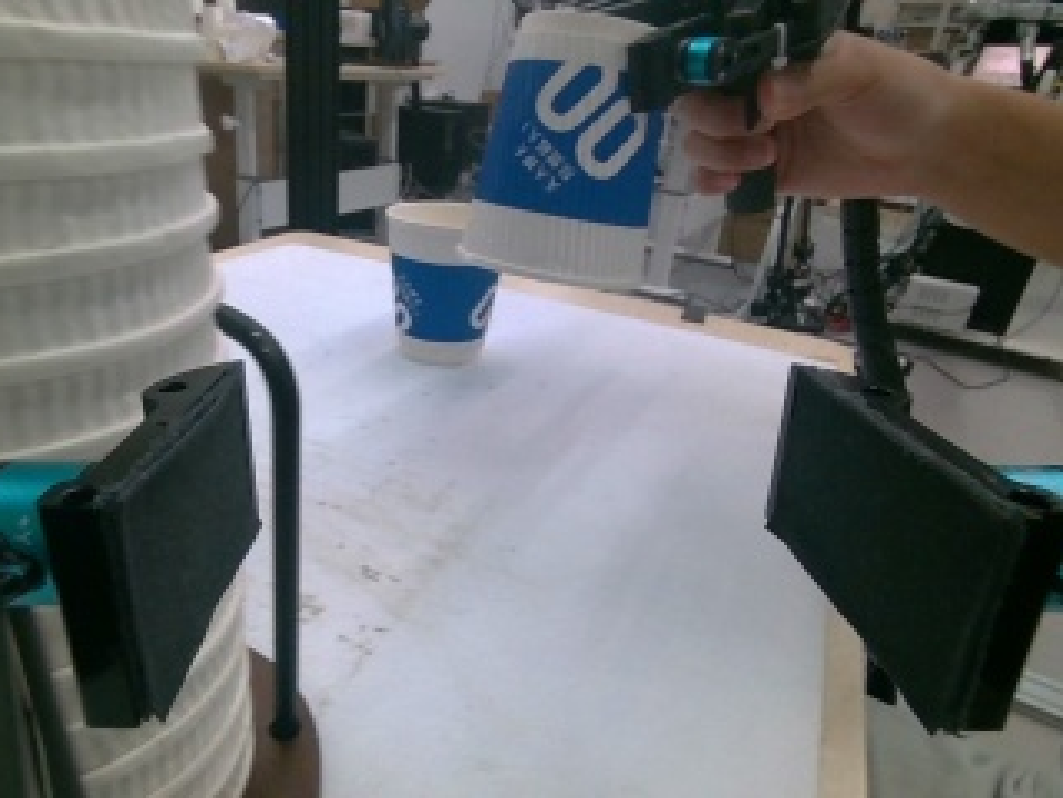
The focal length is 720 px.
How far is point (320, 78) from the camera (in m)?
1.40
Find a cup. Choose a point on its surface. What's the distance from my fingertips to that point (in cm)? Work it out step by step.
Where the fingertips would meet: pixel (515, 438), depth ≈ 11.2 cm
Cup: pixel (446, 290), depth ≈ 43.8 cm
Forward = object depth - fingertip depth = 43.8 - 11.2 = 32.6 cm
Right of the fingertips ≈ -1.0 cm
Down from the fingertips ≈ -7.0 cm
Straight-line distance = sqrt(forward^2 + right^2 + down^2) = sqrt(32.6^2 + (-1.0)^2 + (-7.0)^2) = 33.4 cm
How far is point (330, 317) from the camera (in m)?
0.54
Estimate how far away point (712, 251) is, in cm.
356.3
